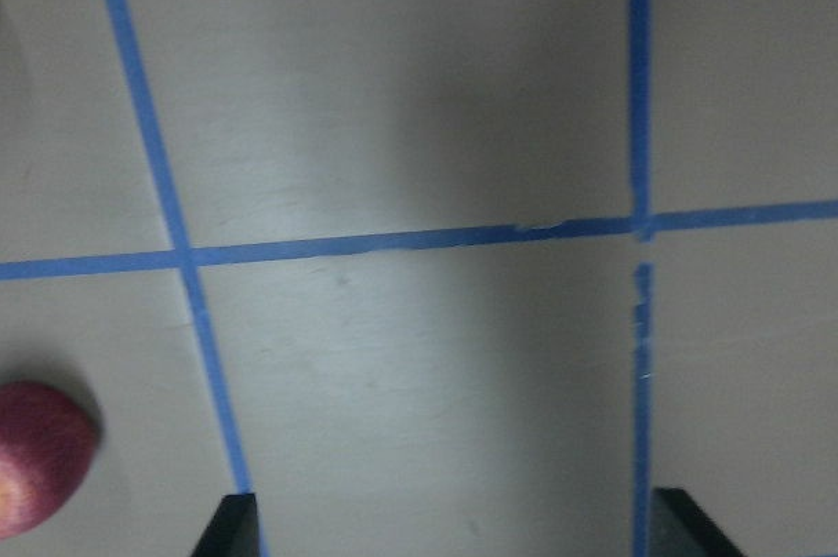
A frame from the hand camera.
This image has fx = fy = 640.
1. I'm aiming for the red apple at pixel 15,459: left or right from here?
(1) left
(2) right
1
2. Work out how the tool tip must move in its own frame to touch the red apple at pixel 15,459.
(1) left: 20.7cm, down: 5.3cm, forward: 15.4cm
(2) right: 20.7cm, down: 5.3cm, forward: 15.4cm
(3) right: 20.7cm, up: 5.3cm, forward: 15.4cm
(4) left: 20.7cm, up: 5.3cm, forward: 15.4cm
1
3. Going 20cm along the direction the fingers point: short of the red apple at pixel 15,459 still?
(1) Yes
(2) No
2
